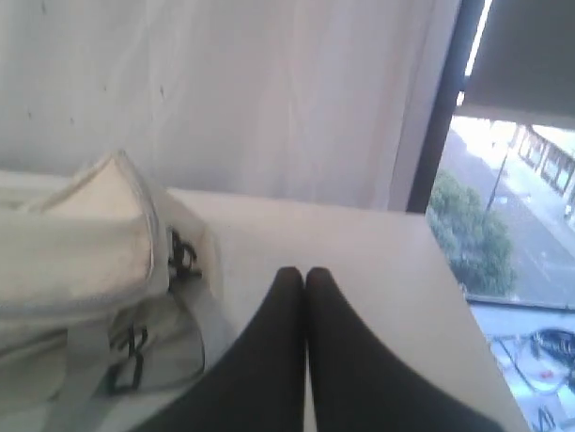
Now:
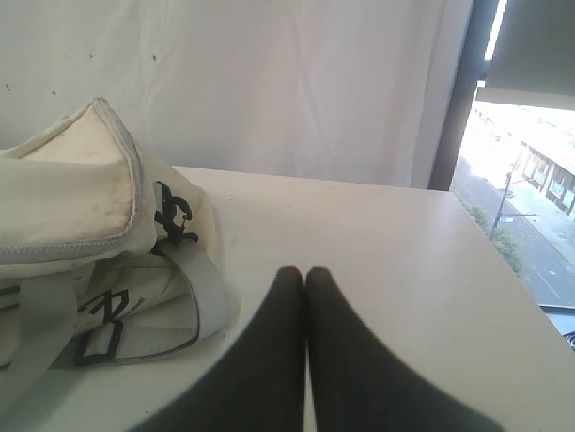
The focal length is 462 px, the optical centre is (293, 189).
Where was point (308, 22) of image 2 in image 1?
[302, 65]
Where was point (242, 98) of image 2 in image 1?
[241, 129]
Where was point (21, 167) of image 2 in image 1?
[58, 224]
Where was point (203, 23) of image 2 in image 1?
[206, 63]
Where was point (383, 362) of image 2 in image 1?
on the gripper
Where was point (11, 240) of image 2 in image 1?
[58, 296]
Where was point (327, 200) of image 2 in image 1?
[315, 226]
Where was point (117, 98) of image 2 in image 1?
[127, 127]
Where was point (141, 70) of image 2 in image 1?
[149, 103]
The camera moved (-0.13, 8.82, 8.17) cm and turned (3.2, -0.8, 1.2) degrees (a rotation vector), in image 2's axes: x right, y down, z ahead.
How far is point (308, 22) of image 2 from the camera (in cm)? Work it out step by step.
In image 1: (302, 65)
Lens distortion: small
With the camera's turn undone = (302, 65) rotated by (-3.2, 0.8, -1.2) degrees = (306, 92)
Disparity in y = 92 − 22 = 70 px
Pixels from centre = 92 − 189 = -97 px
Depth = (focal length × move down − pixels from centre × move ahead) / disparity = (462 × 8.82 − (-97) × 8.17) / 70 = (4074.84 − (-792.49)) / 70 = 4867.33 / 70 = 69.5 cm
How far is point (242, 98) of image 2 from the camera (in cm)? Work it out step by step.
In image 1: (241, 129)
Lens distortion: small
With the camera's turn undone = (241, 129) rotated by (-3.2, 0.8, -1.2) degrees = (247, 156)
Disparity in y = 156 − 98 = 58 px
Pixels from centre = 156 − 189 = -33 px
Depth = (focal length × move down − pixels from centre × move ahead) / disparity = (462 × 8.82 − (-33) × 8.17) / 58 = (4074.84 − (-269.61)) / 58 = 4344.45 / 58 = 74.9 cm
